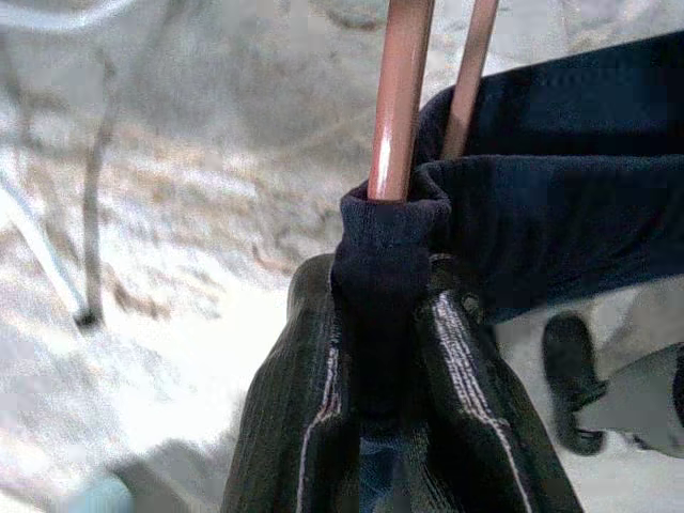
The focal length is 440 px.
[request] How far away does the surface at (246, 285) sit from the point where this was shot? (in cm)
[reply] 70cm
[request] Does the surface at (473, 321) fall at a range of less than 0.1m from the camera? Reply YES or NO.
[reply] YES
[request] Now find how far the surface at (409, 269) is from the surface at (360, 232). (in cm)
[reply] 1cm
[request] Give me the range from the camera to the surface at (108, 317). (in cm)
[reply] 72cm
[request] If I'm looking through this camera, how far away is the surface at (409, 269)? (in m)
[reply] 0.07m
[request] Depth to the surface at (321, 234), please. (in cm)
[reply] 71cm
